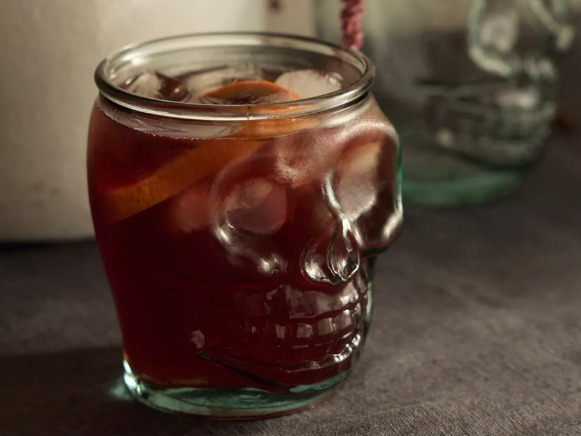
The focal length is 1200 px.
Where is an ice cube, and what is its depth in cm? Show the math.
Pixel: (219, 78)
Edge pixels: (185, 84), (261, 69)
Size in the image = √((261 - 185)² + (84 - 69)²) = 77 px
True size ≈ 2.4 cm
Depth = focal length · true size / size in the image = 1200 · 2.4 / 77 = 37.4 cm
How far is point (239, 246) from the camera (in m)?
0.331
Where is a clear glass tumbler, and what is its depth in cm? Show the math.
Pixel: (241, 218)
Edge pixels: (237, 33), (244, 415)
Size in the image = √((244 - 237)² + (415 - 33)²) = 382 px
True size ≈ 10.9 cm
Depth = focal length · true size / size in the image = 1200 · 10.9 / 382 = 34.2 cm
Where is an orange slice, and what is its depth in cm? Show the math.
Pixel: (206, 152)
Edge pixels: (106, 218), (292, 92)
Size in the image = √((292 - 106)² + (218 - 92)²) = 225 px
True size ≈ 6.2 cm
Depth = focal length · true size / size in the image = 1200 · 6.2 / 225 = 33.1 cm
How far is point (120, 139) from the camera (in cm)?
33.5
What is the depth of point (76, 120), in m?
0.437
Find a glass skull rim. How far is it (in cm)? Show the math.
Pixel: (232, 110)
Edge pixels: (94, 78), (373, 78)
Size in the image = 373 - 94 = 279 px
True size ≈ 8.0 cm
Depth = focal length · true size / size in the image = 1200 · 8.0 / 279 = 34.4 cm
